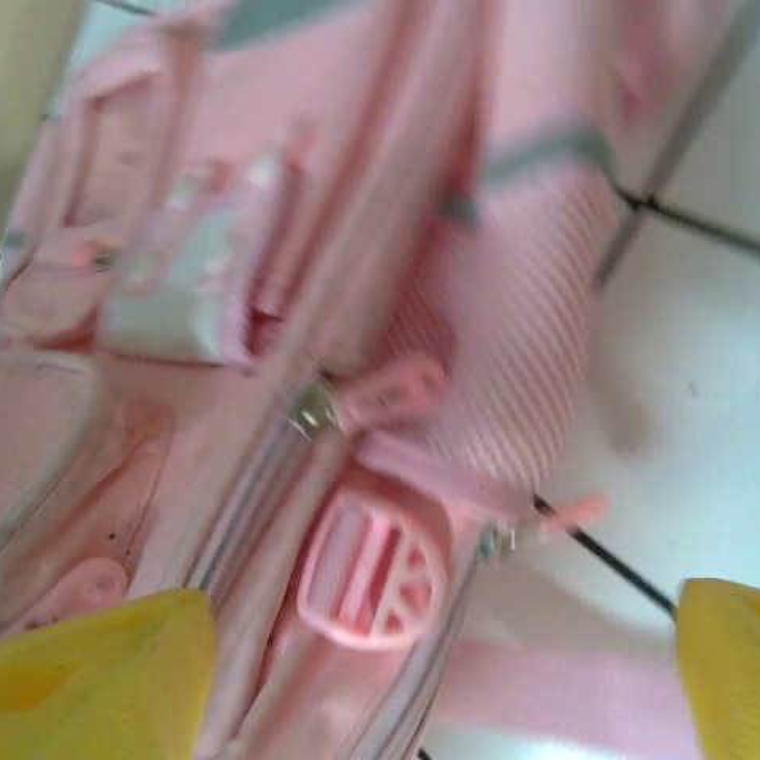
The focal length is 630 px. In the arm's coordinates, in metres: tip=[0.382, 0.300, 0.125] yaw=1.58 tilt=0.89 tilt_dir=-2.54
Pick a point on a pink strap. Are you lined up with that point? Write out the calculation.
Pink strap: at (600, 700)
Where the gripper would land if it went straight down: (656, 575)
Gap right in the image ~ -0.020 m
Gap up in the image ~ -0.037 m
Image right, in the arm's axes = (cos(yaw), sin(yaw)) = (cos(1.58), sin(1.58)) = (-0.009, 1.000)
Image up, in the arm's axes = (-sin(yaw), cos(yaw)) = (-1.000, -0.009)
Move = gap right * image right + gap up * image up = -0.020 * (-0.009, 1.000) + (-0.037) * (-1.000, -0.009) = (0.037, -0.020) m
Target = tip + move = (0.382, 0.300) + (0.037, -0.020) = (0.419, 0.280) m
Distance to move = sqrt(0.037**2 + (-0.020)**2) = 0.042 m
Lined up (within 0.02 m)? 0.042 >= 0.02, so no
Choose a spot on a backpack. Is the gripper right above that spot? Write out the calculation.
Backpack: at (276, 380)
Where the gripper would land if it went straight down: (656, 575)
Gap right in the image ~ -0.064 m
Gap up in the image ~ 0.051 m
Image right, in the arm's axes = (cos(yaw), sin(yaw)) = (cos(1.58), sin(1.58)) = (-0.009, 1.000)
Image up, in the arm's axes = (-sin(yaw), cos(yaw)) = (-1.000, -0.009)
Move = gap right * image right + gap up * image up = -0.064 * (-0.009, 1.000) + 0.051 * (-1.000, -0.009) = (-0.050, -0.064) m
Target = tip + move = (0.382, 0.300) + (-0.050, -0.064) = (0.332, 0.236) m
Distance to move = sqrt((-0.050)**2 + (-0.064)**2) = 0.081 m
Lined up (within 0.02 m)? 0.081 >= 0.02, so no
